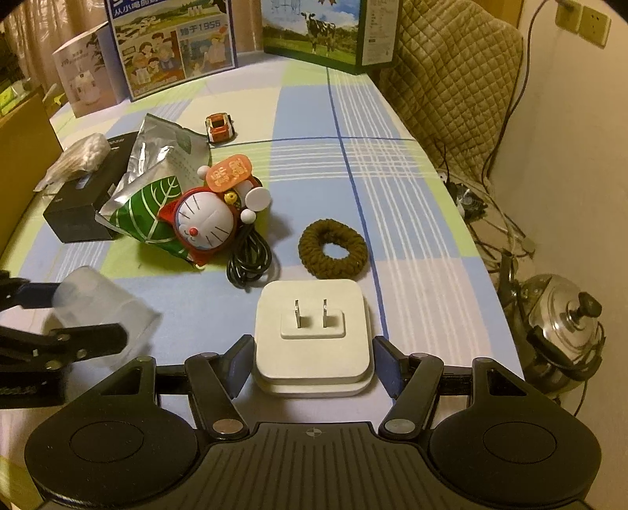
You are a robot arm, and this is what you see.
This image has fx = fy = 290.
**Question:** How far off is the spot at pixel (347,394) from whoever took this picture, in inches? Don't use digits.
**Answer:** six inches

**Question:** Work out which of the spot at pixel (166,39) and the spot at pixel (402,275) is closer to the camera.
**Answer:** the spot at pixel (402,275)

**Question:** What distance is the spot at pixel (544,207) from the camera at, in inches? Don't use digits.
**Answer:** twenty-two inches

**Question:** Let me check the distance from the spot at pixel (356,223) to the spot at pixel (515,125). (in inches) Don't use digits.
**Answer:** thirty inches

**Question:** Which is nearer to the camera, would you say: the spot at pixel (515,125) or the spot at pixel (167,108)?
**Answer:** the spot at pixel (167,108)

**Question:** Any idea how far the spot at pixel (544,207) is from the spot at pixel (402,275), in inches? Don't use digits.
**Answer:** twenty-six inches

**Question:** Report the depth value at the spot at pixel (356,223). (in inches) Don't use digits.
**Answer:** nine inches

